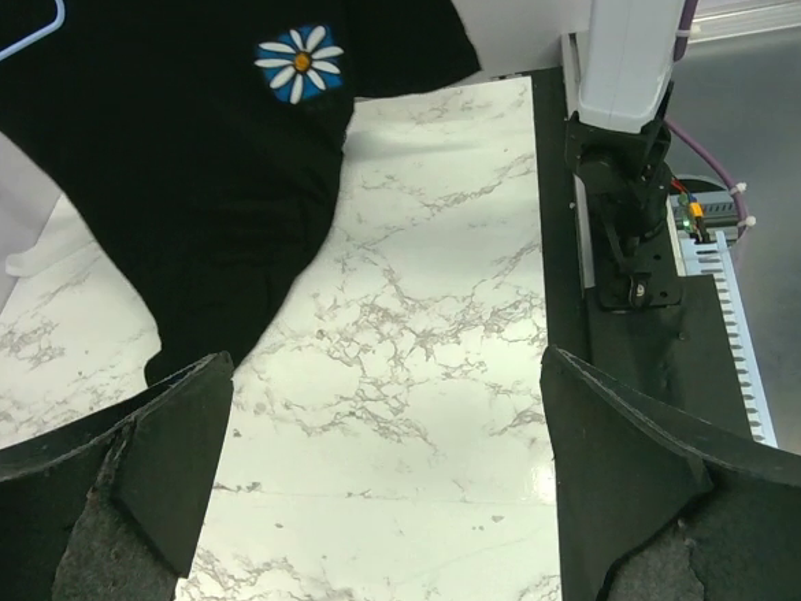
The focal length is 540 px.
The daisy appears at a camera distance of 49.6 centimeters.
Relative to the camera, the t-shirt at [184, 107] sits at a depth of 47.0 centimeters.
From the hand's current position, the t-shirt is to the left.
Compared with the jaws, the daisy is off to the left.
